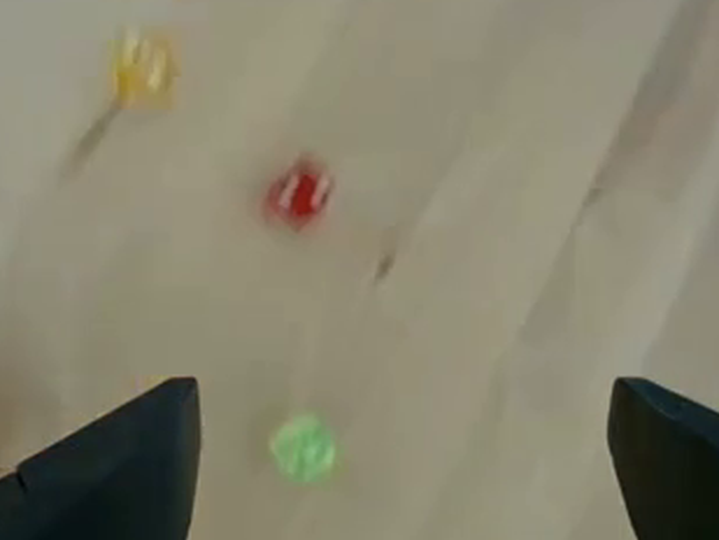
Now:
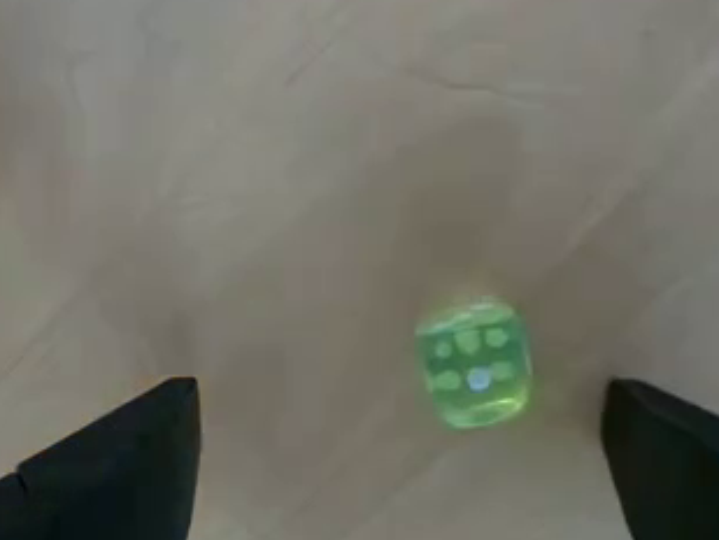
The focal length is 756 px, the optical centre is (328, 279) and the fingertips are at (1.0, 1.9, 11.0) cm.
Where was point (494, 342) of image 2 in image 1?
[311, 431]
